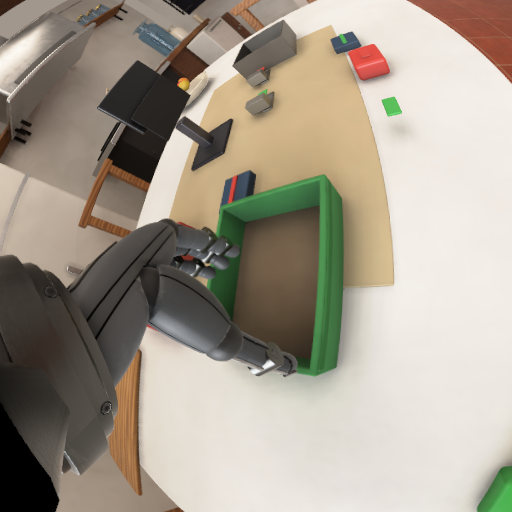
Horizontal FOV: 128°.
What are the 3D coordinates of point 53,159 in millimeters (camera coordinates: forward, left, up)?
(1440, 1933, 921)

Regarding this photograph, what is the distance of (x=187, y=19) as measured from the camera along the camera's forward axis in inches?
99.72

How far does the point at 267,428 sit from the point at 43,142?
267.2cm

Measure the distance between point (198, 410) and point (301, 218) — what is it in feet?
0.90

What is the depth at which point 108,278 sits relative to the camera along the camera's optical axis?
0.06 metres

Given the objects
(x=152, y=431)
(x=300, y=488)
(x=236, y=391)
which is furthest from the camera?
(x=152, y=431)

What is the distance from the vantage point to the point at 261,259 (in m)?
0.25

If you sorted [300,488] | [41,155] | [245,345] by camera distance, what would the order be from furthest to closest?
[41,155] → [300,488] → [245,345]

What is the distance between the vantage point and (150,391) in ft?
1.10

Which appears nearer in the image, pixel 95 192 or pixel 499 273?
pixel 499 273

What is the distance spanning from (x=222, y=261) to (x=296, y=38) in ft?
2.00

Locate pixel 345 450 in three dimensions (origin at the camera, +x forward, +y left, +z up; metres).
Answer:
(0.135, -0.076, -0.166)

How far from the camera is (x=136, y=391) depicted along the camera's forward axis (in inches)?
13.91

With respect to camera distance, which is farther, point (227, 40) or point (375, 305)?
point (227, 40)

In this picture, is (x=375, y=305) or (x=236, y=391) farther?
(x=236, y=391)

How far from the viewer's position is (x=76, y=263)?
3.550ft

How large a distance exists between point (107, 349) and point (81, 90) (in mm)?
3070

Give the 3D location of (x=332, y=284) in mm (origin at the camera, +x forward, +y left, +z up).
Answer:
(167, -58, -22)

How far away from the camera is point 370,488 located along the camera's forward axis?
10.4cm

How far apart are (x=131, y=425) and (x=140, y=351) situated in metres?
0.17

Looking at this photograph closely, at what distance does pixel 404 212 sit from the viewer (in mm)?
168

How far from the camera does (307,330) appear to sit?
19.3 cm

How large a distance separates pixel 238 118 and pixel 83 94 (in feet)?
8.85
